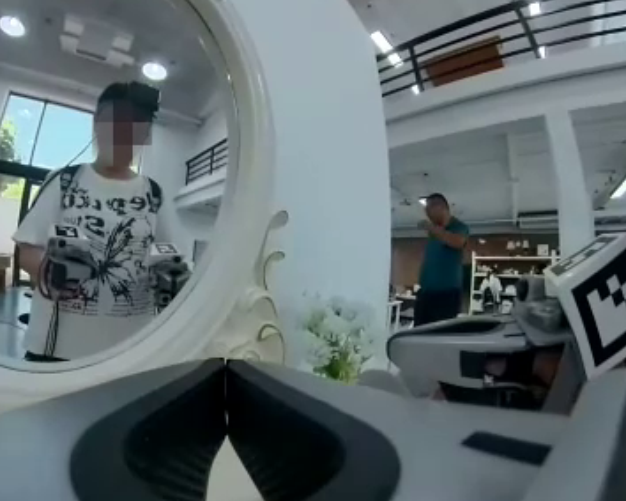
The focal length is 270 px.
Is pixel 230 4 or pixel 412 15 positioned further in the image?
pixel 412 15

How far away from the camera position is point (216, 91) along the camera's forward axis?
341 millimetres

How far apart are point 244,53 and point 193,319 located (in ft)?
1.273

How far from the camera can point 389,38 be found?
3892 mm

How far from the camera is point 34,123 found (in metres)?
0.168

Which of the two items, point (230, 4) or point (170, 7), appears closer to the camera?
point (170, 7)

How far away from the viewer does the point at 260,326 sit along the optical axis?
38.3cm

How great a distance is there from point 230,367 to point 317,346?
0.305m

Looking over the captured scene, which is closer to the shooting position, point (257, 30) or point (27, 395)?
point (27, 395)

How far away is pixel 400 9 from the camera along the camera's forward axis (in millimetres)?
3394

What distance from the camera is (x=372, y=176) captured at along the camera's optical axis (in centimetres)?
81.0

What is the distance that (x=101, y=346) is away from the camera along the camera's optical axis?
221 mm

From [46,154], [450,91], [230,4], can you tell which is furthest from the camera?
[450,91]

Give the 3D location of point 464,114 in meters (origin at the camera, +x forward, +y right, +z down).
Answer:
(2.463, 1.560, -1.277)

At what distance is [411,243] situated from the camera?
5.316 meters

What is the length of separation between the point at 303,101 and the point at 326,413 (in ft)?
1.847

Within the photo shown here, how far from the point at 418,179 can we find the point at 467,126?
65.19 inches

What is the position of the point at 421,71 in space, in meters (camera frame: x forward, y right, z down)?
(2.935, 1.441, -2.088)

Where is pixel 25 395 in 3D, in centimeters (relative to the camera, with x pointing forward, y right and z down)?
(13.9, -25.0, 14.8)

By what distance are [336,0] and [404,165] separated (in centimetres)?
299.0

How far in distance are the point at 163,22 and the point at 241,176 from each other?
0.270 m

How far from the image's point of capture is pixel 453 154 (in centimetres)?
309.2

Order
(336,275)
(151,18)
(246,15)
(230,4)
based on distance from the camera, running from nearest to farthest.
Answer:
(151,18)
(230,4)
(246,15)
(336,275)
